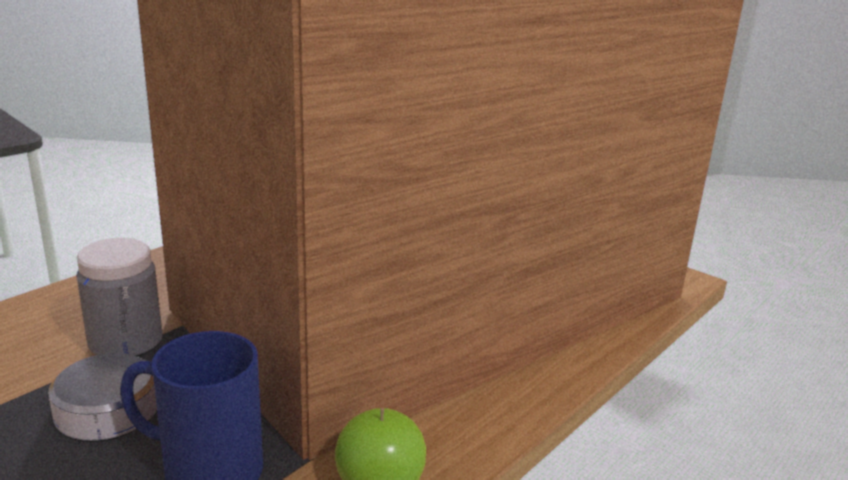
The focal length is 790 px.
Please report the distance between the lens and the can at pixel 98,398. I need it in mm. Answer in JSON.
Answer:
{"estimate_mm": 644}
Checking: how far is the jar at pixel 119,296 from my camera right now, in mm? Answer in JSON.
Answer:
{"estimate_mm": 722}
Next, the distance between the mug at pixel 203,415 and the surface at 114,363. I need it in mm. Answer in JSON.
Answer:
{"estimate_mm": 173}
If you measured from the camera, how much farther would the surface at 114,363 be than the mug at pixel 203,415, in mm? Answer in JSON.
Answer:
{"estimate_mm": 129}
